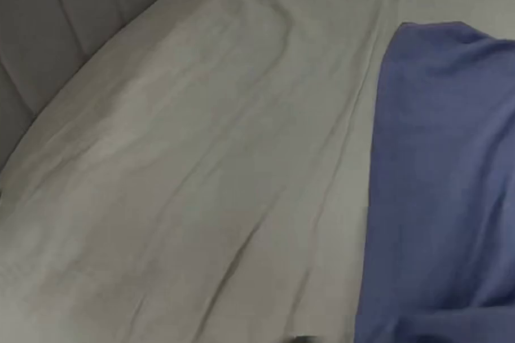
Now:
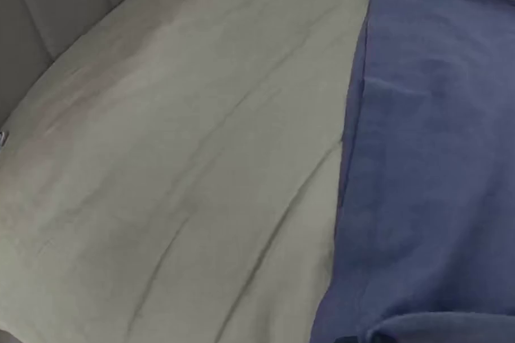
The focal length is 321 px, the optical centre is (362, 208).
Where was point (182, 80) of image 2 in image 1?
[147, 145]
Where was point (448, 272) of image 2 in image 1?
[361, 318]
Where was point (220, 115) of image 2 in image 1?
[178, 181]
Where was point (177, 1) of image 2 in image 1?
[144, 55]
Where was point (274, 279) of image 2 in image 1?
[222, 328]
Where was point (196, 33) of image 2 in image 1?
[159, 92]
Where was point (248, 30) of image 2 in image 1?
[204, 88]
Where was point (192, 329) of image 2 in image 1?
out of view
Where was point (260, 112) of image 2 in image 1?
[211, 177]
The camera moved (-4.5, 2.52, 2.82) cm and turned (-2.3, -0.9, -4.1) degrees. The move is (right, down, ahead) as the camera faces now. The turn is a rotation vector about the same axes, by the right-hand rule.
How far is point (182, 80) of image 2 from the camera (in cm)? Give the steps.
Same point in image 1: (147, 145)
Lens distortion: too large to triangulate
Depth by eye: about 24.5 cm
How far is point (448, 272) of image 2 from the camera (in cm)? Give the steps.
Same point in image 1: (361, 318)
Lens distortion: small
Without the rotation = (361, 318) rotated by (2.3, 0.9, 4.1) degrees = (359, 304)
Shift in x = 359 - 448 = -89 px
Pixels from centre = 359 - 362 = -3 px
Depth = (focal length * move right - pixels from centre * move ahead) / shift = (321 * (-4.5) - (-3) * 2.82) / (-89) = (-1444.5 - (-8.46)) / (-89) = -1436.04 / (-89) = 16.1 cm
